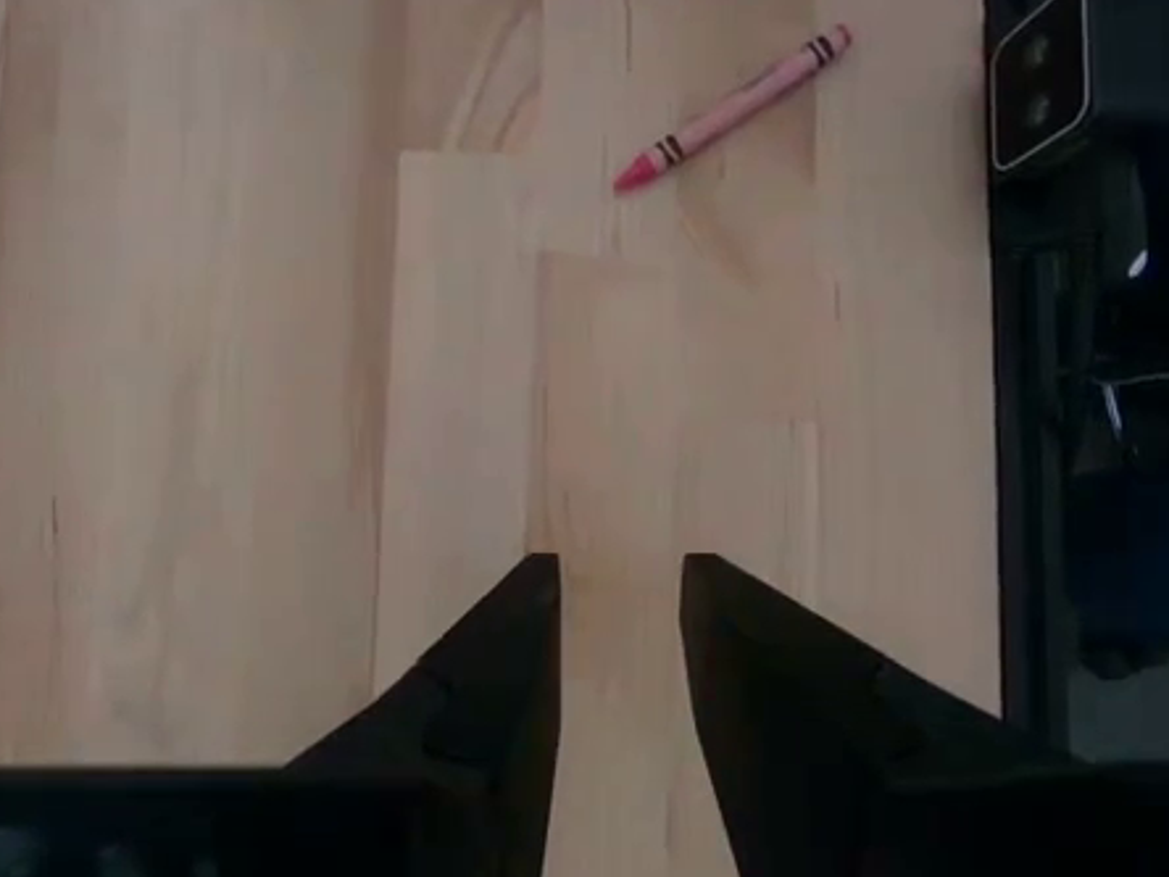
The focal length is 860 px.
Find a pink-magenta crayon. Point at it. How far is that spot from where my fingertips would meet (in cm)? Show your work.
Where the fingertips would meet: at (633, 594), depth ≈ 11.0 cm
Pink-magenta crayon: at (791, 72), depth ≈ 28.3 cm
Ahead = object depth − fingertip depth = 28.3 − 11.0 = 17.3 cm
Right of the fingertips ≈ 6.9 cm
Down from the fingertips ≈ -14.4 cm
Distance = √(ahead² + right² + down²) = √(17.3² + 6.9² + (-14.4)²) = 23.5 cm
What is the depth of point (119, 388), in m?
0.280
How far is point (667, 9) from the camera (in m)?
0.289
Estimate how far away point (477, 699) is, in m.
0.067
